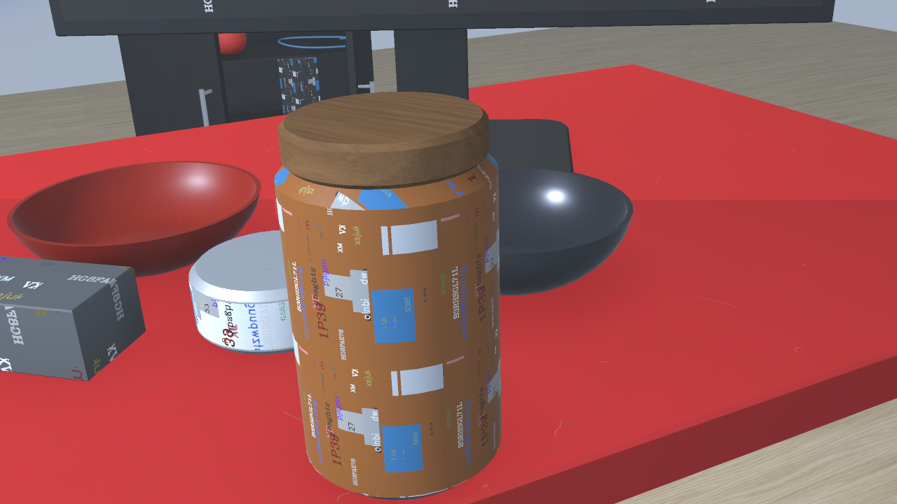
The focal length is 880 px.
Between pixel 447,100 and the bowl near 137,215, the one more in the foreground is pixel 447,100.
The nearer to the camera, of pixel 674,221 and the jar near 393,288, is the jar near 393,288.
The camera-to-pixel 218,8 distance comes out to 67.6 cm.
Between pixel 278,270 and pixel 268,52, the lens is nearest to pixel 278,270.
